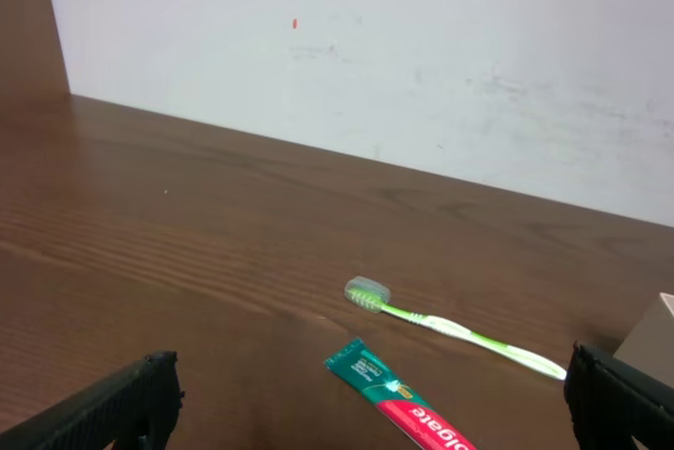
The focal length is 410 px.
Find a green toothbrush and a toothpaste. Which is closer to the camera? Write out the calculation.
Green toothbrush: pixel (366, 292), depth ≈ 35.5 cm
Toothpaste: pixel (355, 362), depth ≈ 29.1 cm
Comparison: 29.1 < 35.5
Answer: toothpaste
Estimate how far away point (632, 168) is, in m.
0.574
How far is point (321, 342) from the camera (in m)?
0.312
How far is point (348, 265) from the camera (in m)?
0.400
